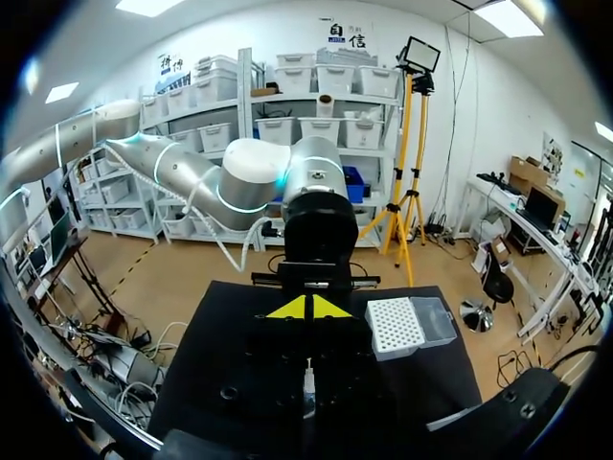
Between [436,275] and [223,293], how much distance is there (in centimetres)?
177.6

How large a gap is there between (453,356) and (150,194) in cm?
292.0

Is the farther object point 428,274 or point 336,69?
point 428,274

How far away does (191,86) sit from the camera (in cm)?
118.4

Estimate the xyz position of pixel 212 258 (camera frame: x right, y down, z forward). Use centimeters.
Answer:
(-95.8, 33.7, 179.2)

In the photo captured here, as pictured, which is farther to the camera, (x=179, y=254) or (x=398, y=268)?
(x=179, y=254)

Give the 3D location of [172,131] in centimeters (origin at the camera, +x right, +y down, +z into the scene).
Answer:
(-159.5, -106.6, 176.9)

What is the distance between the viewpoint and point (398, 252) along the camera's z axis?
169.7 centimetres

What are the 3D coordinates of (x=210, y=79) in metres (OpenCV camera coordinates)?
(-0.783, -1.131, 1.136)

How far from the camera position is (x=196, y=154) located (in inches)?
13.39

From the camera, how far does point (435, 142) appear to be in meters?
1.76

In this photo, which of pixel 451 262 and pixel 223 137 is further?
pixel 451 262

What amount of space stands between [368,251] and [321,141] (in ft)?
5.49

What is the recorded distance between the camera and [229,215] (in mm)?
333

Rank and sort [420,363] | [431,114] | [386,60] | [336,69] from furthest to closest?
[431,114] → [386,60] → [336,69] → [420,363]

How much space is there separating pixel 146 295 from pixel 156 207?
3.175 ft

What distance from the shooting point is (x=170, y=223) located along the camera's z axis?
1.76 metres

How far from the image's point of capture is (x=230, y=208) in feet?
1.06

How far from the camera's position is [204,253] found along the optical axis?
1853 mm

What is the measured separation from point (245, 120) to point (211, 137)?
34.2 centimetres

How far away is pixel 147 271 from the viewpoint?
153.4 cm

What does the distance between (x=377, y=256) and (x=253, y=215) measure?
5.487 ft

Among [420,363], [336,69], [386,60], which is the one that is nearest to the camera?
[420,363]
